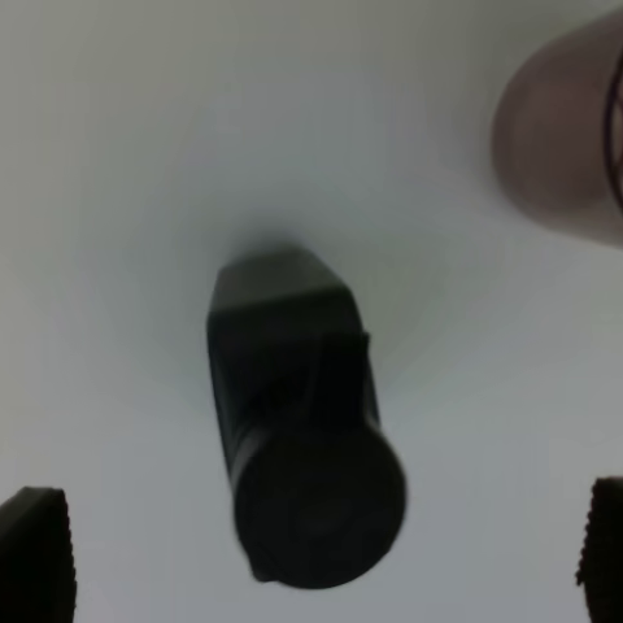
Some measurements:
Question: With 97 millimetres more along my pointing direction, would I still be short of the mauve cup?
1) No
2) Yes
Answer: 1

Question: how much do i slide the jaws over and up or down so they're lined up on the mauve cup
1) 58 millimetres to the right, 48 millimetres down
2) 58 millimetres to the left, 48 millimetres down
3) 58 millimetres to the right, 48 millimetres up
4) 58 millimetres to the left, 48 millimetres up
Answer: 3

